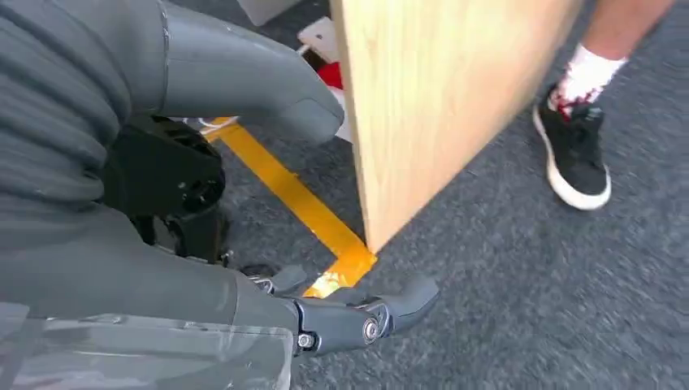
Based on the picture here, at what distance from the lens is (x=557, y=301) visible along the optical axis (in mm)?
653

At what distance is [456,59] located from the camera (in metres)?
0.44

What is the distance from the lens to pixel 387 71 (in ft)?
1.17

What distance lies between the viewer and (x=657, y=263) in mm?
669

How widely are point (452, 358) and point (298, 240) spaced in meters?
0.38

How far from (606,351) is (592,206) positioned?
27.3 cm

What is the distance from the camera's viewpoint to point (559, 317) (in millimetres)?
639

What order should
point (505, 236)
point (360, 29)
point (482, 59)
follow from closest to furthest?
point (360, 29), point (482, 59), point (505, 236)

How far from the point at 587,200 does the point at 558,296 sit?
204 millimetres

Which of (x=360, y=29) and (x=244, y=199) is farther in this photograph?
(x=244, y=199)

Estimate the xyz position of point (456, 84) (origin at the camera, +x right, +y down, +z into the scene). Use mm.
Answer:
(155, -159, 488)

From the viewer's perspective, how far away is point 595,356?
0.61 meters

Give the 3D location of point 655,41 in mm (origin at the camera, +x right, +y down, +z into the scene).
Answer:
(840, -425, 944)

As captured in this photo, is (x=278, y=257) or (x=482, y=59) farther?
(x=278, y=257)

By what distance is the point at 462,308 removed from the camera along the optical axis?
2.175 feet

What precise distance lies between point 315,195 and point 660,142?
795mm

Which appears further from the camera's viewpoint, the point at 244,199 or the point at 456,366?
the point at 244,199

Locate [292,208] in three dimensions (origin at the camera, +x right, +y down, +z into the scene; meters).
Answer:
(-0.120, 0.024, 0.811)

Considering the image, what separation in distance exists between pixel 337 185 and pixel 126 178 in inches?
22.04

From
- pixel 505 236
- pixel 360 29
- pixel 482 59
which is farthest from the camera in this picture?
pixel 505 236

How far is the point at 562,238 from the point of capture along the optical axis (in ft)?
2.32

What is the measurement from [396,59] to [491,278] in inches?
19.82

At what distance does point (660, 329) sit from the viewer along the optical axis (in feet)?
2.03
